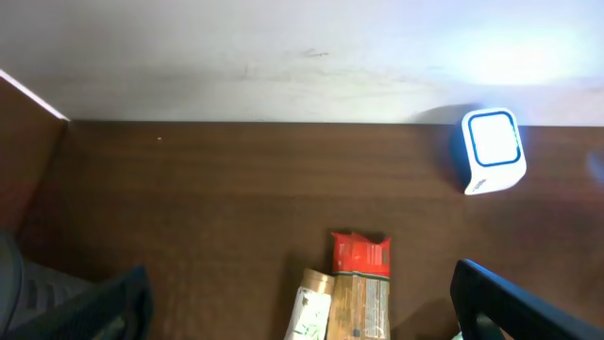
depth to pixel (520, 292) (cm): 6.9
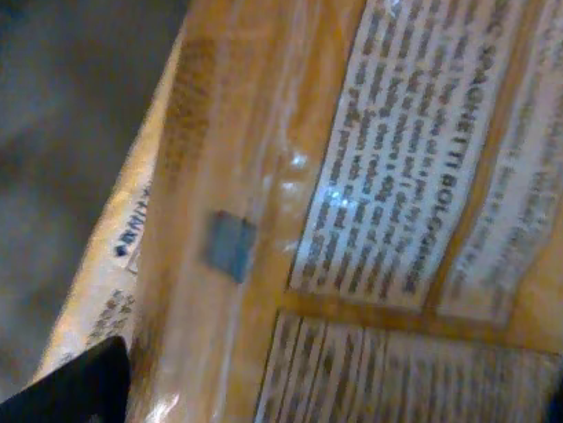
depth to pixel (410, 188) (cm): 6.9
